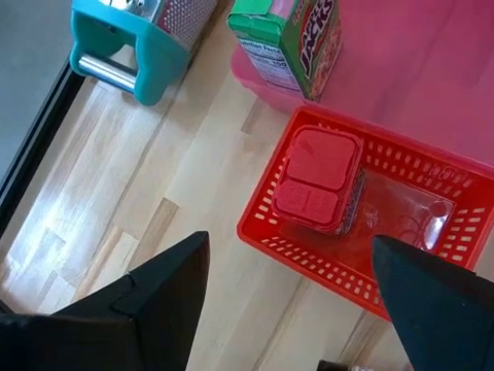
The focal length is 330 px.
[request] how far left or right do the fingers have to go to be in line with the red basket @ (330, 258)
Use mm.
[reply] 48 millimeters to the right
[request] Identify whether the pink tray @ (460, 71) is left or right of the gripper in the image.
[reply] right
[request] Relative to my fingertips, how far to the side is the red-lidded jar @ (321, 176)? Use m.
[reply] 0.028 meters to the right
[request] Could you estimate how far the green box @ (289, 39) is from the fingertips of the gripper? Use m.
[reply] 0.161 meters
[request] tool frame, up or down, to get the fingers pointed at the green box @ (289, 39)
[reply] up
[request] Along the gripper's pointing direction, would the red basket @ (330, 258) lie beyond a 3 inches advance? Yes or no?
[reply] yes
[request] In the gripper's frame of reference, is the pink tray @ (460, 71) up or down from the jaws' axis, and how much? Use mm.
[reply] 53 millimeters up
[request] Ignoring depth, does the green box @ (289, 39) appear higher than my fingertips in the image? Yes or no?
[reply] yes
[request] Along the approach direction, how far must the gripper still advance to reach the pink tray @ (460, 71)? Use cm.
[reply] 20.1 centimeters
